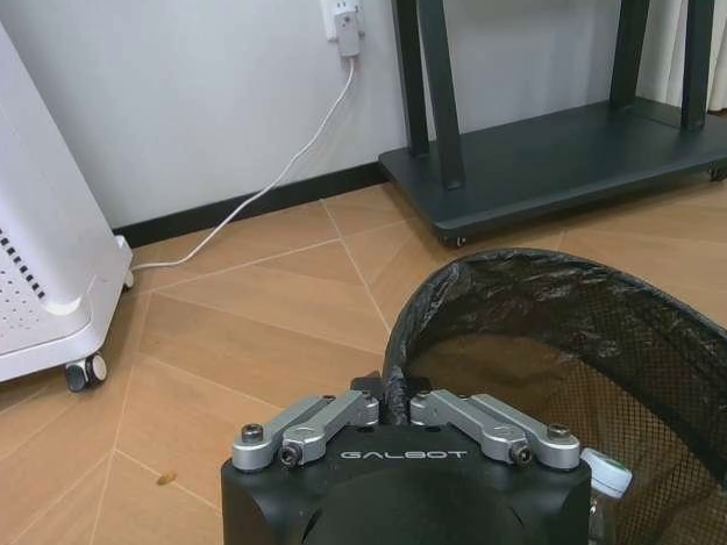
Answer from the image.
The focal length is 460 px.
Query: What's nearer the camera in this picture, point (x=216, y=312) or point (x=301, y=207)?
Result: Point (x=216, y=312)
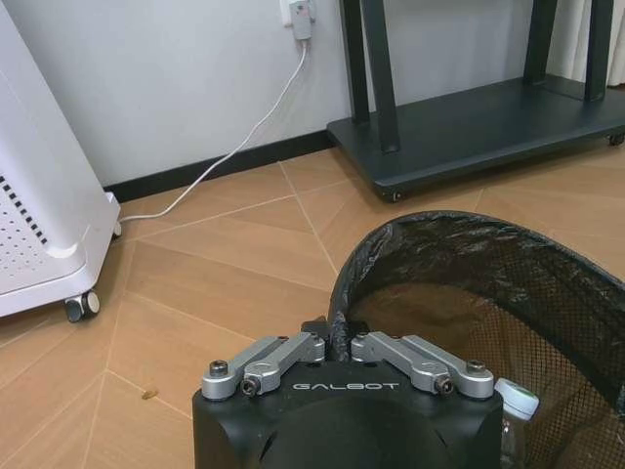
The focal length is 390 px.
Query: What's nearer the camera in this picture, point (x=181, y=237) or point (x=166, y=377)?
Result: Point (x=166, y=377)
